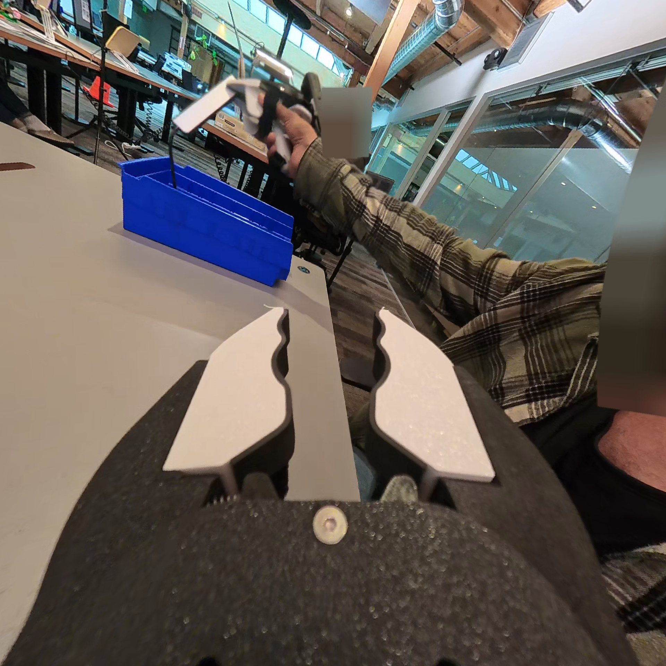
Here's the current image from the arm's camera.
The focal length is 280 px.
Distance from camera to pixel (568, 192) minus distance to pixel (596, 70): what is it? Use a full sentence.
Relative to pixel (596, 70), pixel (568, 192) is further back by 0.75m.
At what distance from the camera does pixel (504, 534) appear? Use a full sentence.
Pixel (504, 534) is at a depth of 0.05m.
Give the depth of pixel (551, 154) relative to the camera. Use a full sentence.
From the viewpoint of this photo, pixel (551, 154) is 3.04m away.
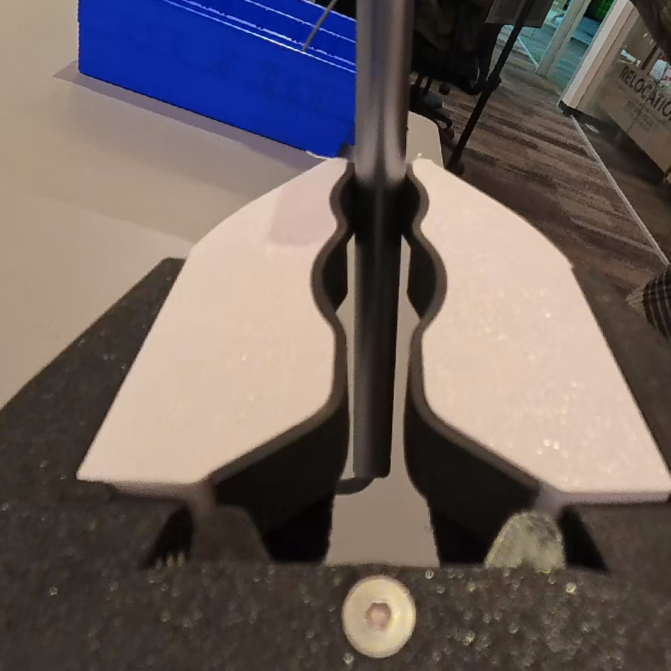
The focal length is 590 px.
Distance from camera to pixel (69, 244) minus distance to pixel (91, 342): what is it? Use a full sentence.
Relative to pixel (91, 342), pixel (69, 244) is further back by 0.31m.
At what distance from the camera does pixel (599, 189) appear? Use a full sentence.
Pixel (599, 189) is at a depth of 3.06m.
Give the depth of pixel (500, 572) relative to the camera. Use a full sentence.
From the viewpoint of this photo, pixel (500, 572) is 0.06m away.
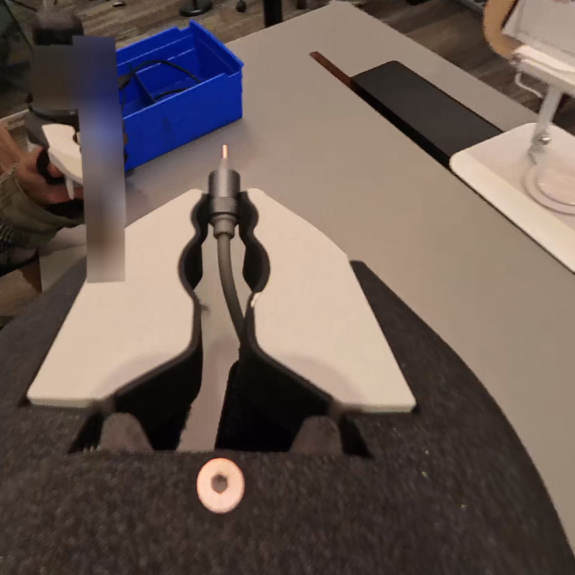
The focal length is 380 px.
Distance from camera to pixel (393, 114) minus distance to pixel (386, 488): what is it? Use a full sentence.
Relative to pixel (386, 488), pixel (393, 114) is further back by 0.56m.
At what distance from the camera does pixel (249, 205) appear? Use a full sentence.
Pixel (249, 205) is at a depth of 0.11m.
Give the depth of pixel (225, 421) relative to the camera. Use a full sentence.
From the viewpoint of this photo, pixel (225, 421) is 0.41m away.
